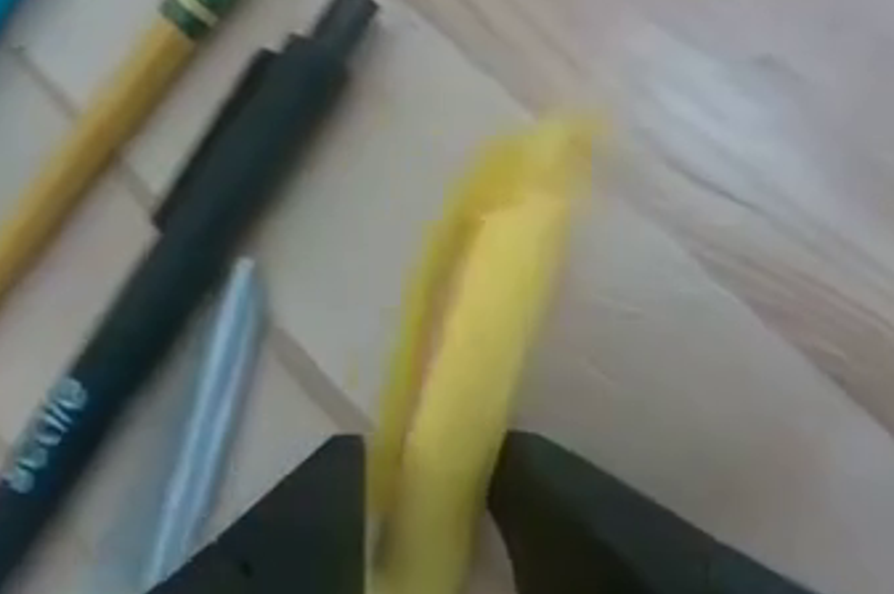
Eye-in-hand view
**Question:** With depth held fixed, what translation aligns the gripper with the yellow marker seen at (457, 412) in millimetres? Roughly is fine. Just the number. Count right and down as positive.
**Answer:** 2, -8

